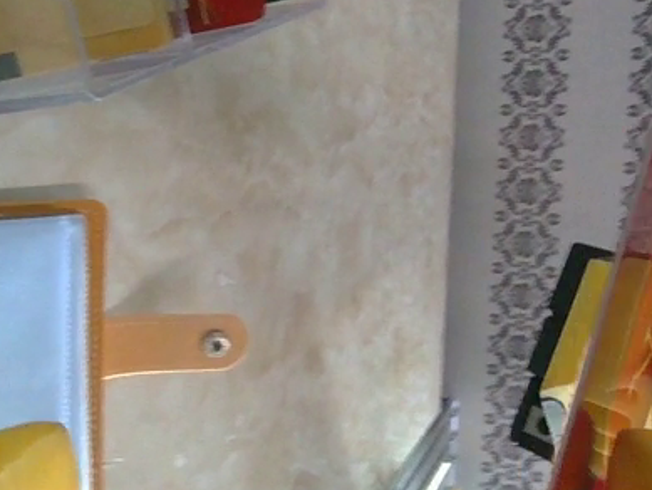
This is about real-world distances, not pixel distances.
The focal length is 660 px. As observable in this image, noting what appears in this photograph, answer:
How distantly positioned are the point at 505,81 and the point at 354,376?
42.0cm

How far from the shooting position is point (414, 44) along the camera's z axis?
53.5 cm

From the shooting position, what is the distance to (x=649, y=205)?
0.300ft

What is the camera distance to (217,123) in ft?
0.922

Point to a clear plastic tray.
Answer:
(29, 64)

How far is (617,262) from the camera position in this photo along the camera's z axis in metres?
0.092

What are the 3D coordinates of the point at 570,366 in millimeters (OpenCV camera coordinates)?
(52, 26, 140)

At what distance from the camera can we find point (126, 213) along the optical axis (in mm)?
234

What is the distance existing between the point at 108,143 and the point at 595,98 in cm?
60.4

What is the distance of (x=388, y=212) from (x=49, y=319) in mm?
341

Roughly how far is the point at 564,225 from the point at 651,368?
2.110 ft

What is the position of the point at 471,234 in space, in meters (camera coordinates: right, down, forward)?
(0.168, -0.013, 0.758)

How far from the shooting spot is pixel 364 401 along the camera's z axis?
48.8 centimetres

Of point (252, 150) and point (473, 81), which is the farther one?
point (473, 81)

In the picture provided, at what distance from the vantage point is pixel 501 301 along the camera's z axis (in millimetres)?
751

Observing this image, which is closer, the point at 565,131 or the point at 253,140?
the point at 253,140

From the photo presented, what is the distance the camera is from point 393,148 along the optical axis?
50.3 cm

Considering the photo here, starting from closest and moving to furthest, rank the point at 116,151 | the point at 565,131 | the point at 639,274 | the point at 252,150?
the point at 639,274 → the point at 116,151 → the point at 252,150 → the point at 565,131
